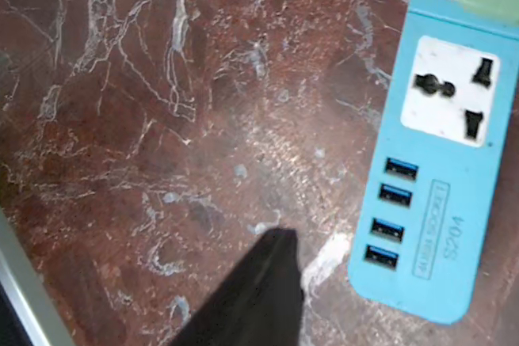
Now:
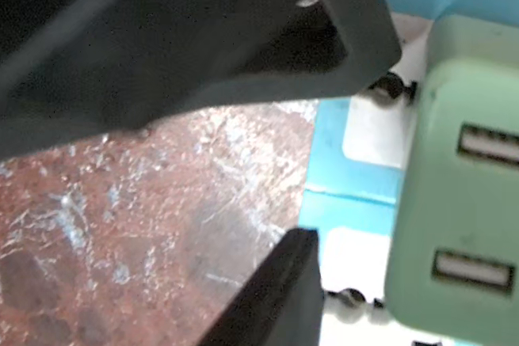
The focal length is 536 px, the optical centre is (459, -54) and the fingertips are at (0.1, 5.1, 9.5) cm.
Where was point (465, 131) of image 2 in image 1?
out of view
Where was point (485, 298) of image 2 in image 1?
out of view
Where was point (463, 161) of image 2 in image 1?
out of view
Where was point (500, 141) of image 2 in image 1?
out of view
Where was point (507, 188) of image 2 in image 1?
out of view
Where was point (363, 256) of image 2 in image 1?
[439, 55]
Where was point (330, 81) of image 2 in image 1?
out of view
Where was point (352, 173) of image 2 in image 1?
[436, 4]
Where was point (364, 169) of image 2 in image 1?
[443, 2]
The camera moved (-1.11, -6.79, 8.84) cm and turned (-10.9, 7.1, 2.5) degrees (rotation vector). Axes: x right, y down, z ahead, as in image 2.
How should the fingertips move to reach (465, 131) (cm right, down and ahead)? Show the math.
In image 1: out of view, so can't triangulate
Depth by eye ≈ 7.9 cm
Right of the camera ≈ 0.1 cm
Down from the camera ≈ 2.5 cm
From the fingertips = (right, down, depth) - fingertips = (0.1, 2.5, 7.9) - (0.1, 5.1, 9.5) = (0.0, -2.6, -1.6) cm
Between the fingers? no
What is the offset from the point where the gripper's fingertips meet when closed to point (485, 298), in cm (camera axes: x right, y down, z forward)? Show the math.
In image 1: out of view, so can't triangulate
Depth by eye ≈ 7.9 cm
Right of the camera ≈ 0.4 cm
Down from the camera ≈ 4.9 cm
From the fingertips = (right, down, depth) - fingertips = (0.4, 4.9, 7.9) - (0.1, 5.1, 9.5) = (0.3, -0.2, -1.6) cm
Between the fingers? yes
